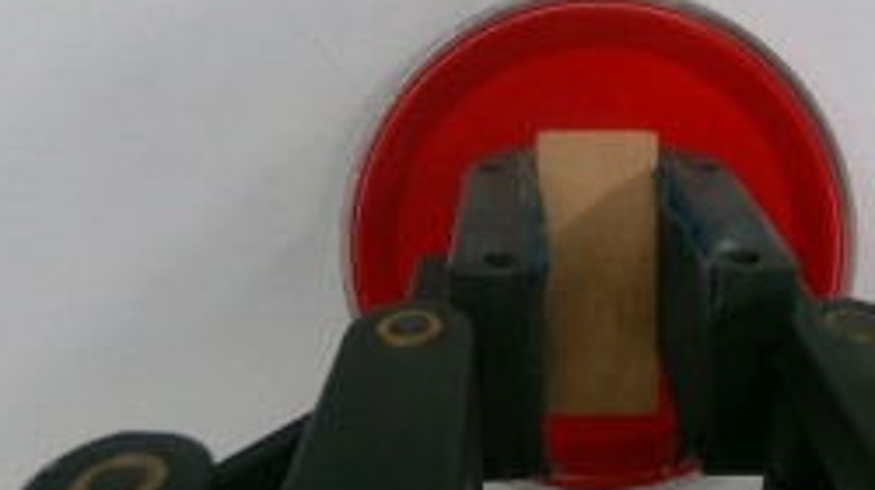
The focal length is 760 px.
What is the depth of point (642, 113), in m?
0.12
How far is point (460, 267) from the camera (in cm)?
8.0
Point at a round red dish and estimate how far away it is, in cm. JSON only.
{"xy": [425, 141], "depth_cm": 12.0}
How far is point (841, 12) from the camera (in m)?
0.13
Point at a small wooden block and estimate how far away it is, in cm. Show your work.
Location: (600, 271)
Opposite edges: (596, 131), (596, 418)
Size in pixels = 418 - 131 = 287 px
Actual size ≈ 3.9 cm
Distance from the camera = focal length · actual size / size in pixels = 760 · 3.9 / 287 = 10.3 cm
